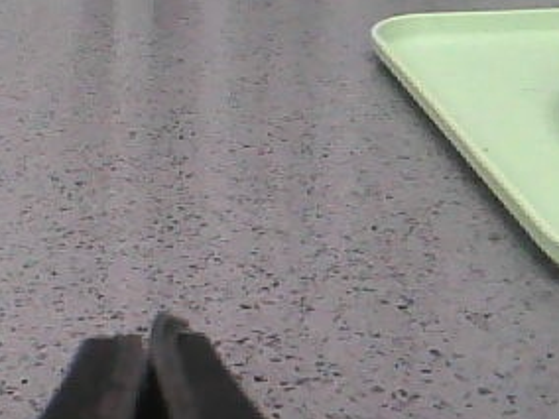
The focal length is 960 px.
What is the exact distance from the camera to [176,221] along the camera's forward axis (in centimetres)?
32.6

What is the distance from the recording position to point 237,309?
279mm

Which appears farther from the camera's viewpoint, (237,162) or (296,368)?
(237,162)

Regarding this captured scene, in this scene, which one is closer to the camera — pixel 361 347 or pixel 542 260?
pixel 361 347

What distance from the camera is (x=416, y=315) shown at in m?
0.28

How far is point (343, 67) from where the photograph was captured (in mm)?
475

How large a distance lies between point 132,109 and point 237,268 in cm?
14.5

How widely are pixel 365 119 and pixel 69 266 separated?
0.544 ft

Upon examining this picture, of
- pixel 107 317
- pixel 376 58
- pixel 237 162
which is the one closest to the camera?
pixel 107 317

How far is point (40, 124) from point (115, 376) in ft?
1.02

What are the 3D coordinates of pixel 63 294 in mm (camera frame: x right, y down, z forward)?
(-64, 25, 282)

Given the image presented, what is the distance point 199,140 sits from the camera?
0.39m

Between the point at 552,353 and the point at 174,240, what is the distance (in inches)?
4.61

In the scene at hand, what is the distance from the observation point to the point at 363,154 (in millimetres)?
383

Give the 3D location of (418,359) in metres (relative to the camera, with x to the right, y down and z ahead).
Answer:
(0.036, 0.039, 0.262)

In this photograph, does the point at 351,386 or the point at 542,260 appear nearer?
the point at 351,386

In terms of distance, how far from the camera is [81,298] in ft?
0.92

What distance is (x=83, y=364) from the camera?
10.8 centimetres

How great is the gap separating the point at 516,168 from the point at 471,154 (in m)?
0.02

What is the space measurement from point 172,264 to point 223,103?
143mm

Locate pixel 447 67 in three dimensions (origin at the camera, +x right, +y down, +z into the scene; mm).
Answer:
(78, -67, 471)

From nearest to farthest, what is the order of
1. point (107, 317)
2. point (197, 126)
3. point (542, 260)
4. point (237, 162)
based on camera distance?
point (107, 317)
point (542, 260)
point (237, 162)
point (197, 126)

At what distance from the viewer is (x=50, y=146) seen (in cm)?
38.0
